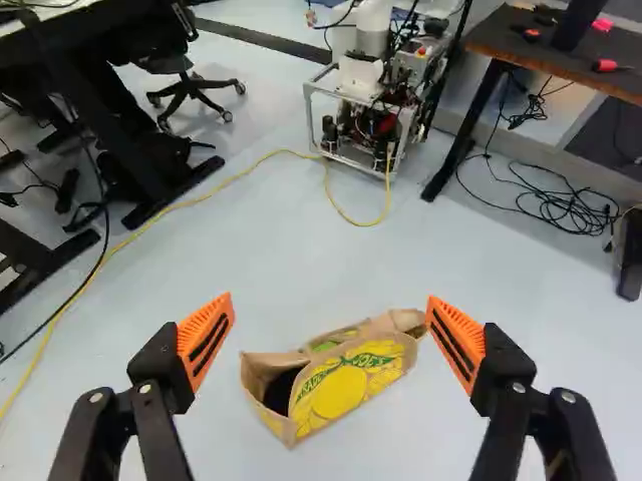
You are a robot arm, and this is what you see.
**Question:** how far away is the surface at <229, 139> from the camera in this shot
Roughly is fine. Don't use digits.
**Answer:** One thousand four hundred ninety-seven millimetres.

**Question:** how far away is the surface at <470, 327> from the camera in this shot
Roughly is fine. Don't use digits.
**Answer:** One hundred forty-one millimetres.

**Question:** how far away is the surface at <161, 123> from the camera in this shot
Roughly is fine. Don't use digits.
**Answer:** One thousand four hundred ninety-six millimetres.

**Question:** how far away is the surface at <411, 199> from the camera in this shot
Roughly is fine. Don't use digits.
**Answer:** One thousand two hundred eight millimetres.

